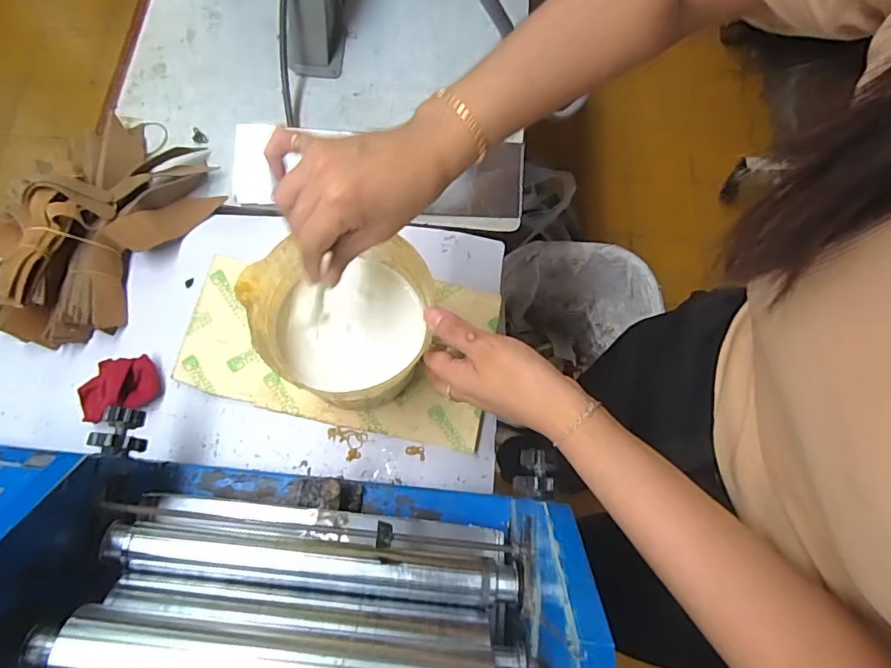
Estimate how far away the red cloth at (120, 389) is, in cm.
52.5
